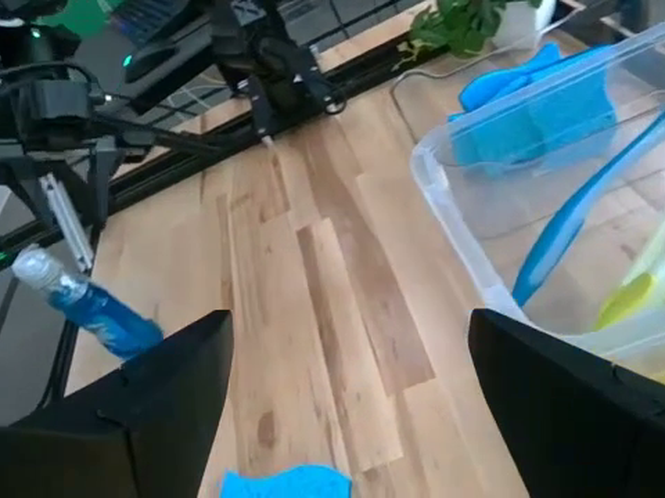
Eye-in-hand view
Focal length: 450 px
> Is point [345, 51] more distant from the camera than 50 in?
nope
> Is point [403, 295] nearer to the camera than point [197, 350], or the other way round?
The nearer one is point [197, 350].
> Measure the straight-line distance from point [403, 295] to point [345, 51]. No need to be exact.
My estimate is 20 in.
